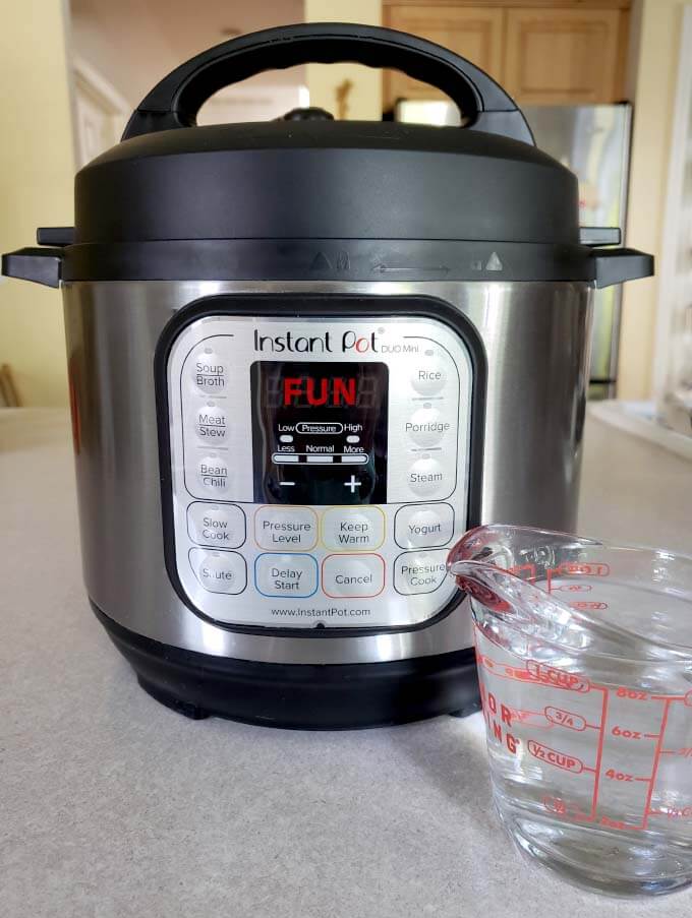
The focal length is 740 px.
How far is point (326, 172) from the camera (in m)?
0.303
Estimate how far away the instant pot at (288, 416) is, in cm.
32.3
